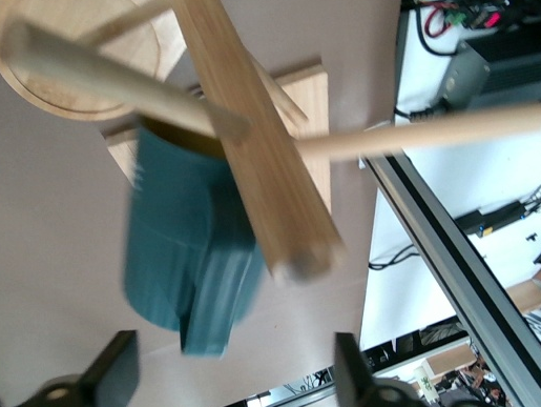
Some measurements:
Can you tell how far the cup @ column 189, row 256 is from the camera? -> 15.0 centimetres
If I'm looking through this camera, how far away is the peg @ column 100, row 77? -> 8.4 centimetres
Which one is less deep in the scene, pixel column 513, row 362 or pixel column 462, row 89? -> pixel column 513, row 362
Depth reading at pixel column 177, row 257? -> 15.2 centimetres
